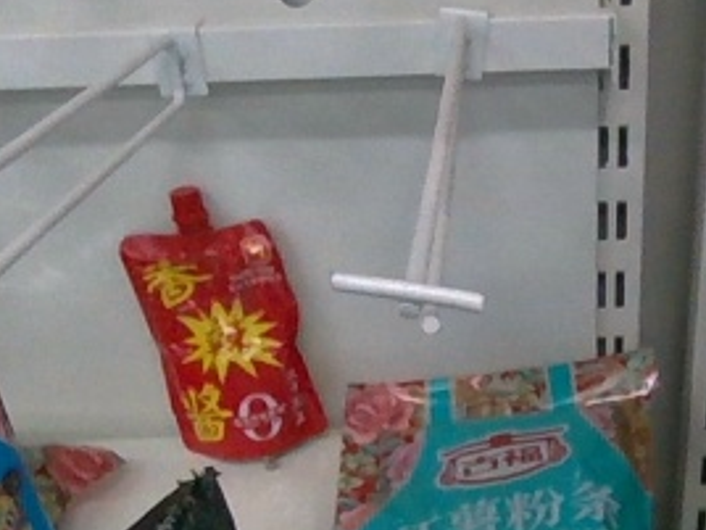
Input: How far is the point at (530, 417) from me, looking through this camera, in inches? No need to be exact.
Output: 25 in
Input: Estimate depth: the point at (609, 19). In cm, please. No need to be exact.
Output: 54 cm
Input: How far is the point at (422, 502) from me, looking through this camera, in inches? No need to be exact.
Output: 23 in
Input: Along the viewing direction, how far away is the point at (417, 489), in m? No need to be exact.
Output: 0.61 m
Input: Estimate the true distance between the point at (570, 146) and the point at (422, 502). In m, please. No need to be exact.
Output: 0.22 m
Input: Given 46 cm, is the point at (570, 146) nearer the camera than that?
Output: No
